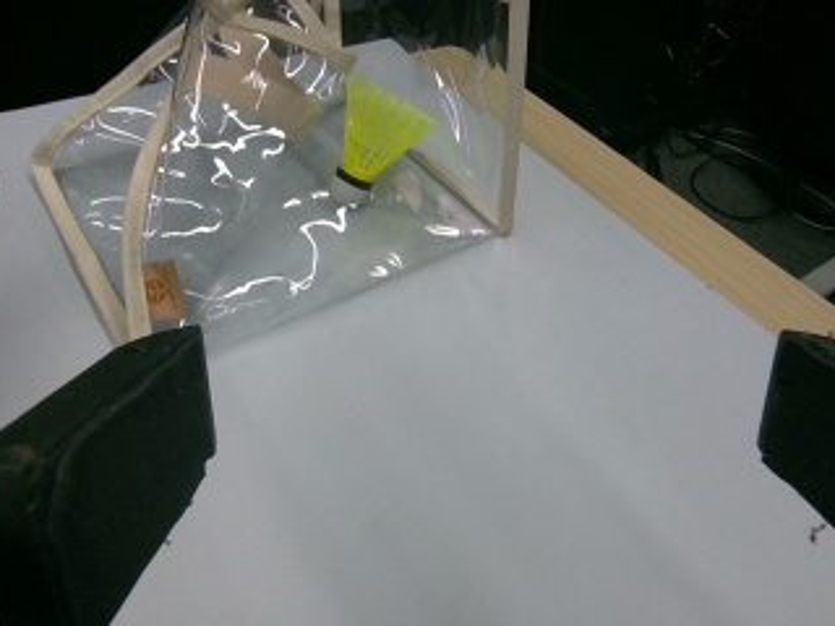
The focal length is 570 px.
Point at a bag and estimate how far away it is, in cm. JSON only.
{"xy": [283, 163], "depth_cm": 42.0}
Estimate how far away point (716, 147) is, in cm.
174.3
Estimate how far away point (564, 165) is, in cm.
49.7
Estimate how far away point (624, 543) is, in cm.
26.2
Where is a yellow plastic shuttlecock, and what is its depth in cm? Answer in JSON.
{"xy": [390, 123], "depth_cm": 36.2}
